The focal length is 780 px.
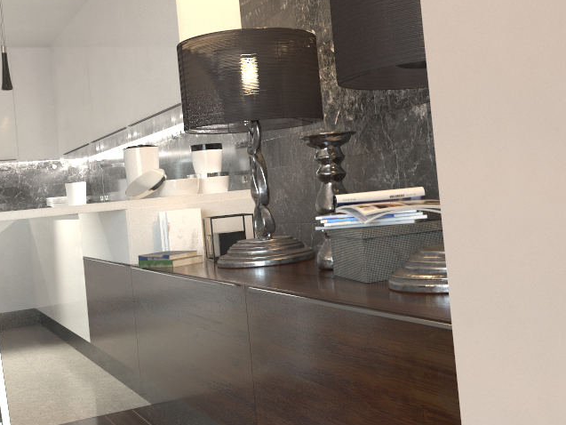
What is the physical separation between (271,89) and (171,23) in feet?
4.23

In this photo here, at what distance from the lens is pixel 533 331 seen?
102cm

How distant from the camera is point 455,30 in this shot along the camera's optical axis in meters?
1.09

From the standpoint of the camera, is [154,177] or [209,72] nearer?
[209,72]

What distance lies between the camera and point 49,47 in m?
7.28

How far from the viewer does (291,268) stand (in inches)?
117

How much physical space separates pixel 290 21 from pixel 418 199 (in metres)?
1.35

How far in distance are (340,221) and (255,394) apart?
2.07ft

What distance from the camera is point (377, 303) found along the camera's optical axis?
191cm

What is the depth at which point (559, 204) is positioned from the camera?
3.16 ft

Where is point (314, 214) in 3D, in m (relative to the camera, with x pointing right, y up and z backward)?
(0.14, -0.01, -3.60)

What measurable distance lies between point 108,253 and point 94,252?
356 mm

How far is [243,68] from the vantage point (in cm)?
301

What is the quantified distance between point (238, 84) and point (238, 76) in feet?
0.09

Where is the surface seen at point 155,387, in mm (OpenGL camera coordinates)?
(-610, -830, -3810)

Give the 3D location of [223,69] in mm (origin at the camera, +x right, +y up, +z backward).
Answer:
(-231, 555, -3025)

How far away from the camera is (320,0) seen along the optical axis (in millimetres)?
3352

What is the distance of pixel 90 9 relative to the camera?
5.70 metres

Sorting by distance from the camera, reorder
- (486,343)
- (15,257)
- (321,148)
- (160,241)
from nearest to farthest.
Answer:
(486,343), (321,148), (160,241), (15,257)

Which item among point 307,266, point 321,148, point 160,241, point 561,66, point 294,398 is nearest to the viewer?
point 561,66

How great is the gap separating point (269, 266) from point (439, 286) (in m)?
1.23

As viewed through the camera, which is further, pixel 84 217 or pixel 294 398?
pixel 84 217

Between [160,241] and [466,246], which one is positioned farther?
[160,241]
